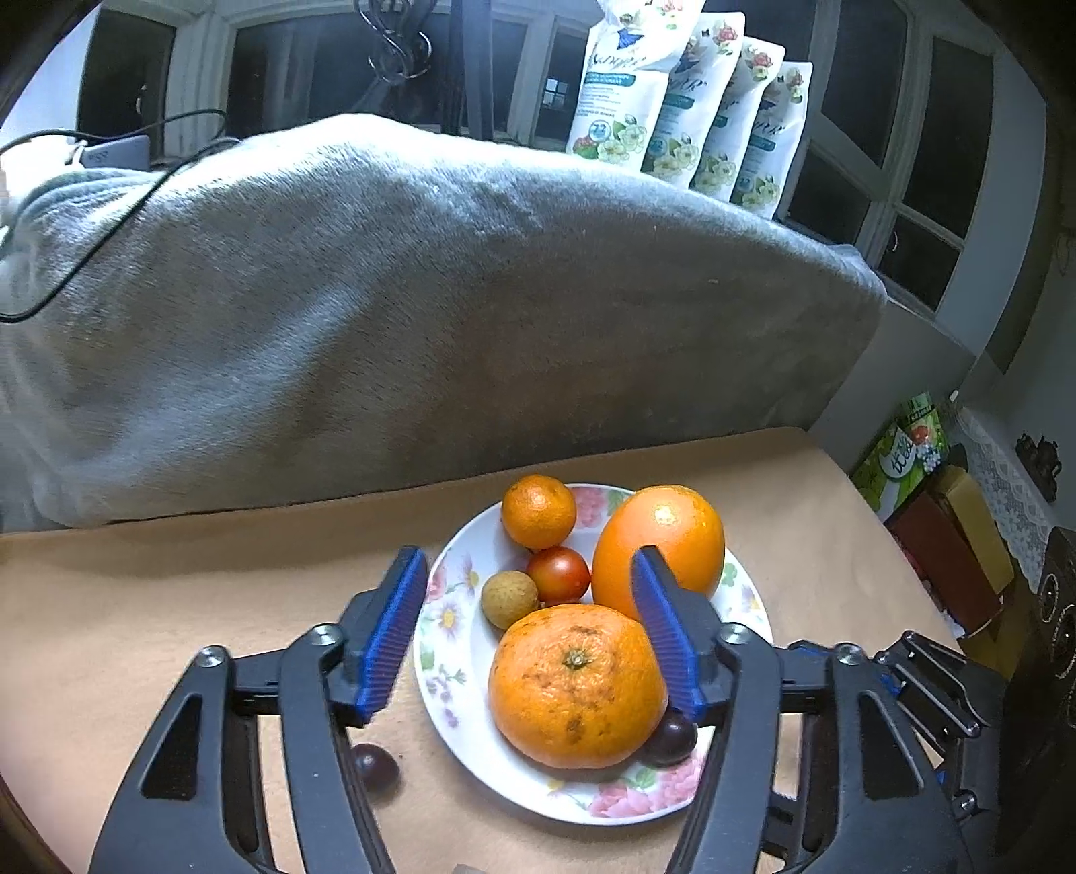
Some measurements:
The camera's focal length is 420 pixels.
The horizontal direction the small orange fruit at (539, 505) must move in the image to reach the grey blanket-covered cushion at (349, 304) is left.
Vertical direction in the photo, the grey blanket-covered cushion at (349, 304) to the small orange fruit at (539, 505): down.
